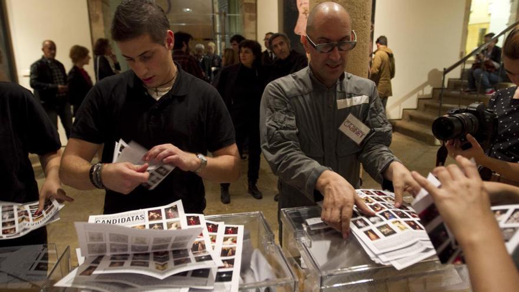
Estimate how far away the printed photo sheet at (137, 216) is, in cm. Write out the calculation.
Endpoints: (88, 222), (183, 206)
Physical span ≈ 28.8 cm
Span in pixels = √((183 − 88)² + (222 − 206)²) = 96 px
Focal length ≈ 350 px
Depth = focal length × physical span / span in pixels = 350 × 28.8 / 96 = 105.0 cm
